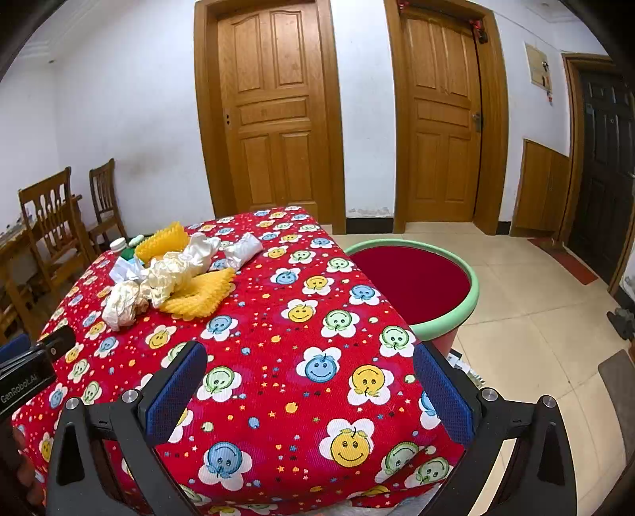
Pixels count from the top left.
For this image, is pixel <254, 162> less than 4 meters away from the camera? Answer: yes
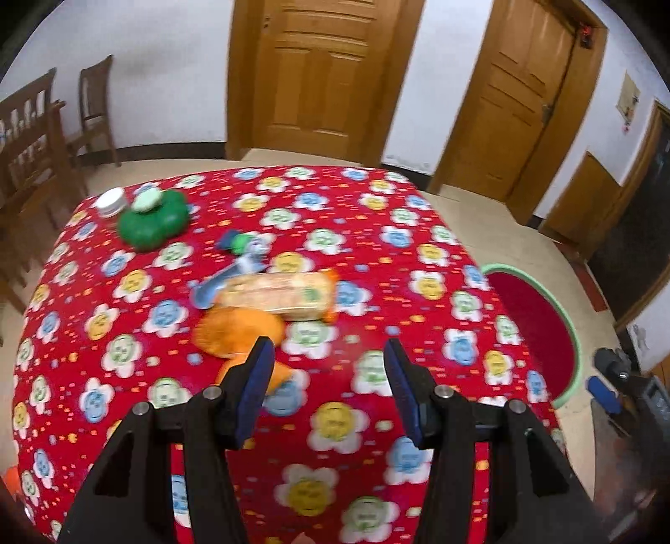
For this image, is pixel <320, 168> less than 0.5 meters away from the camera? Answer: yes
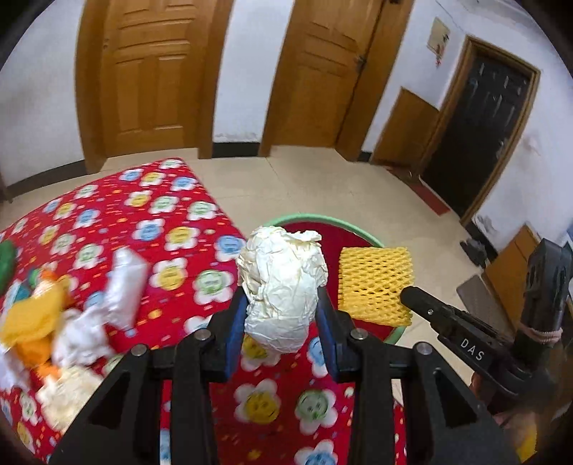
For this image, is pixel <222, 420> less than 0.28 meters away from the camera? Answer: yes
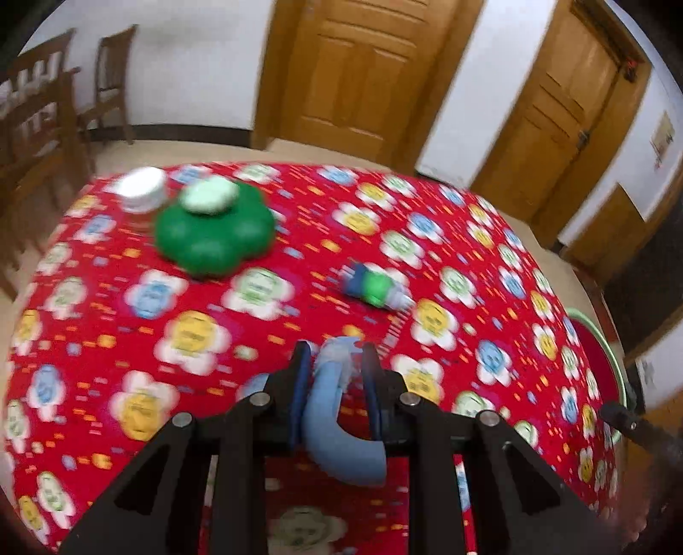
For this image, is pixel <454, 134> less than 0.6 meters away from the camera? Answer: no
